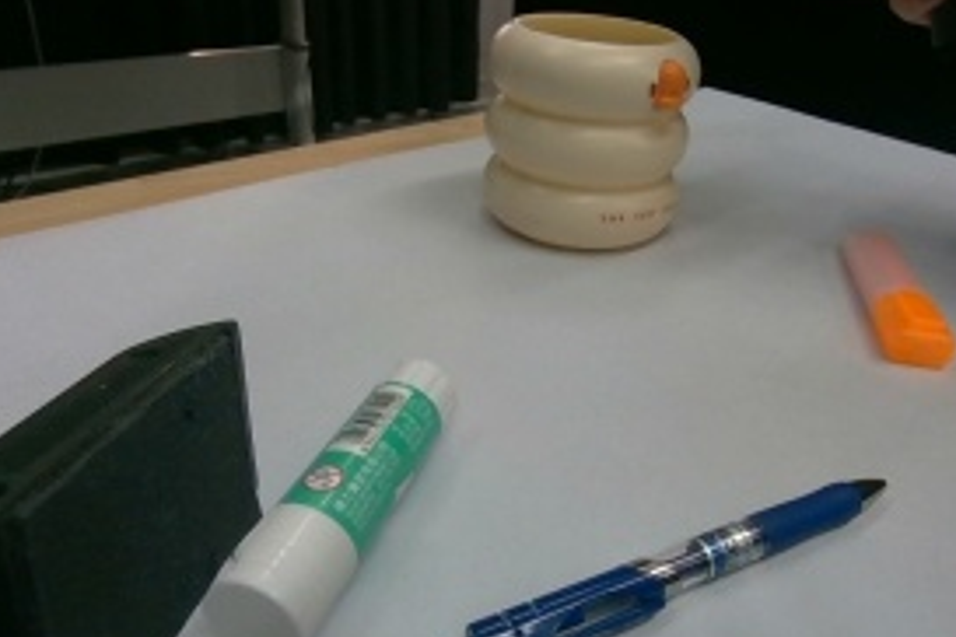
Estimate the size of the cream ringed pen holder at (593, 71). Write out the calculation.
Real size ≈ 9.7 cm
Edges: (487, 125), (686, 137)
Apparent size = √((686 − 487)² + (137 − 125)²) = 199 px
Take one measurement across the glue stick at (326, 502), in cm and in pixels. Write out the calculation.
Real size ≈ 2.3 cm
Edges: (294, 481), (373, 533)
Apparent size = √((373 − 294)² + (533 − 481)²) = 95 px
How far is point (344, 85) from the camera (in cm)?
246.2
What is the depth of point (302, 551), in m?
0.17
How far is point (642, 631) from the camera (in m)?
0.19
